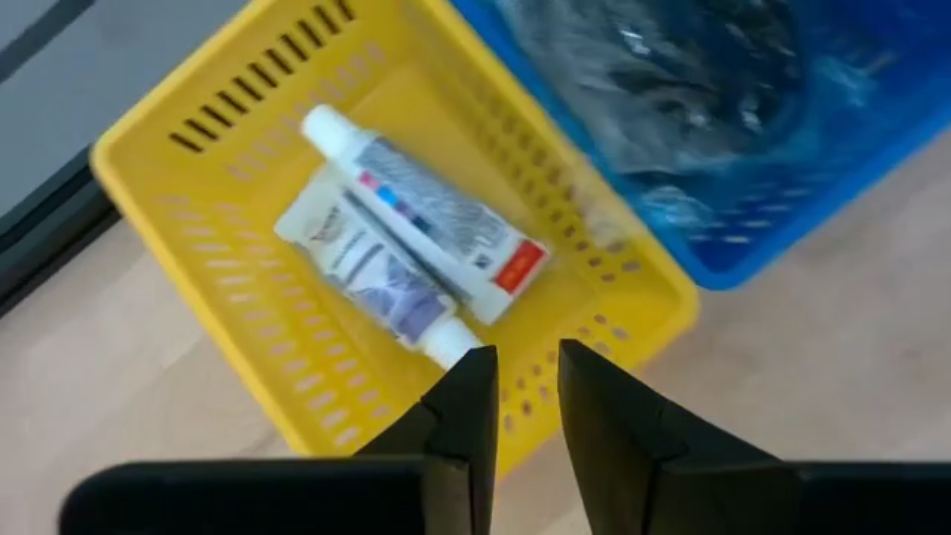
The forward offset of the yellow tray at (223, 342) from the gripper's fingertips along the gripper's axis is 1.0 in.
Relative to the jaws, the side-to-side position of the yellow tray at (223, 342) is 3.3 in to the left.
